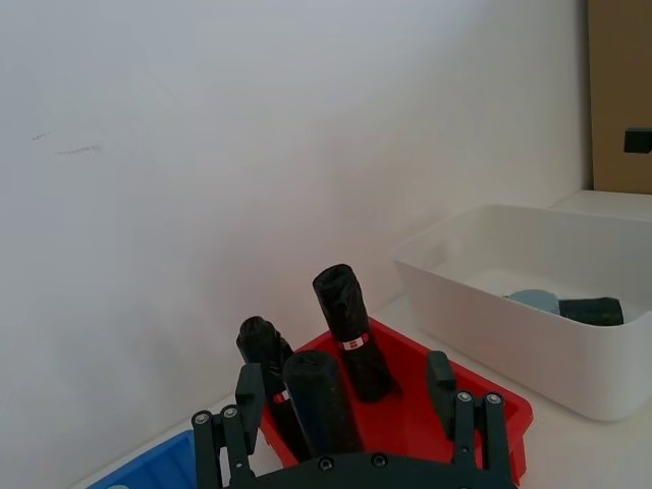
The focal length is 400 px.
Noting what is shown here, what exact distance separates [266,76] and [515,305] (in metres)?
0.373

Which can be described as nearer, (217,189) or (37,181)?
(37,181)

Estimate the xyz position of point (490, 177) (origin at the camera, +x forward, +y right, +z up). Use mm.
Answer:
(697, 283, 107)

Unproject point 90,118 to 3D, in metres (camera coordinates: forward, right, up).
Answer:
(0.406, -0.243, 0.123)

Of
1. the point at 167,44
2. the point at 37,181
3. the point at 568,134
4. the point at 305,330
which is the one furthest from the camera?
the point at 568,134

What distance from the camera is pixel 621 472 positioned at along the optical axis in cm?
31.8

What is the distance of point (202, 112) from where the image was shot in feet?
1.496

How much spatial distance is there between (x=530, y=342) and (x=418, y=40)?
0.437m

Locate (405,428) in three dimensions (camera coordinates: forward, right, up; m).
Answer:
(0.410, 0.080, -0.194)

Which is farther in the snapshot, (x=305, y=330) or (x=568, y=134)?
(x=568, y=134)

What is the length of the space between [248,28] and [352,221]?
279 mm

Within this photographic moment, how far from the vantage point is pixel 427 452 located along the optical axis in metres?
0.377

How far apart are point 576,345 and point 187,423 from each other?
0.441m

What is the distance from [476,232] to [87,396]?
0.546 meters

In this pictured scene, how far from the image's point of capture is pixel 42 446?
1.389 feet

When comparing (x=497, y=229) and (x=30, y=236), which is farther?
(x=497, y=229)

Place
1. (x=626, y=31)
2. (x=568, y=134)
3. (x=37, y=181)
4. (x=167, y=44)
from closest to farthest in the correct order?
(x=37, y=181), (x=167, y=44), (x=626, y=31), (x=568, y=134)

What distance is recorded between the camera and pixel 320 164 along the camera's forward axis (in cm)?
53.7

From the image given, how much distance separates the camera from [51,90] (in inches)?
15.26

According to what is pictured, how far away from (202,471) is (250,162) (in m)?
0.398

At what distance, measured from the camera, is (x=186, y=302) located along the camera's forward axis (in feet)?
1.574

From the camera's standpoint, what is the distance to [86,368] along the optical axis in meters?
0.435

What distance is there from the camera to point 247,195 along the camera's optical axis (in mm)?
496
